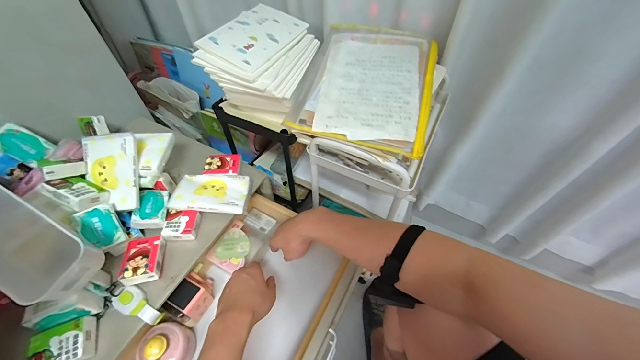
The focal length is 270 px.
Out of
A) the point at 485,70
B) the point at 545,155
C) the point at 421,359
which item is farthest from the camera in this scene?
the point at 545,155

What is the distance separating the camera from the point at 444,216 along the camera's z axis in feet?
3.256

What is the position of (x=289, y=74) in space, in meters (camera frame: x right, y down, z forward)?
(-0.060, -0.208, 0.539)

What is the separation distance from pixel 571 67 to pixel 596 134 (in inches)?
8.44

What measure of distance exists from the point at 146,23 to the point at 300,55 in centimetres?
71.7

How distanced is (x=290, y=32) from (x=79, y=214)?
507 mm

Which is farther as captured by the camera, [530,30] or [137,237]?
[530,30]

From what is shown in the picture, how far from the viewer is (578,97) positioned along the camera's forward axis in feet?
2.094

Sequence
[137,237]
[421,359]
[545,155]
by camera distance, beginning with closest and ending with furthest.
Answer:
[421,359] < [137,237] < [545,155]

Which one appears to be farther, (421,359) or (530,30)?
(530,30)

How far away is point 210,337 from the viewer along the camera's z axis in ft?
1.146

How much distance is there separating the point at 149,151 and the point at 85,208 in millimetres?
134

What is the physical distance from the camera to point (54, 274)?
0.392 metres

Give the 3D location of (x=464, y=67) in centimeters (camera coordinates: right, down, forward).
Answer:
(33.9, -26.4, 64.0)

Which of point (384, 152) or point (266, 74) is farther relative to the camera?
point (266, 74)

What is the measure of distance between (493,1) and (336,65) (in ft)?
1.113

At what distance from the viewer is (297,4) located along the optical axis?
2.362ft

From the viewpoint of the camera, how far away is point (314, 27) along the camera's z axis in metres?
0.792

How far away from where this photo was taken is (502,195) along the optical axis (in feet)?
2.786

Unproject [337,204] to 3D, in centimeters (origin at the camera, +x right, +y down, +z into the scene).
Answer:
(4.4, 6.3, 69.3)

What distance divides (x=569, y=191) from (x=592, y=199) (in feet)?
0.186

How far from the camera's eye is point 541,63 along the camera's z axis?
610 mm

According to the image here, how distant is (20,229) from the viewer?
437 mm
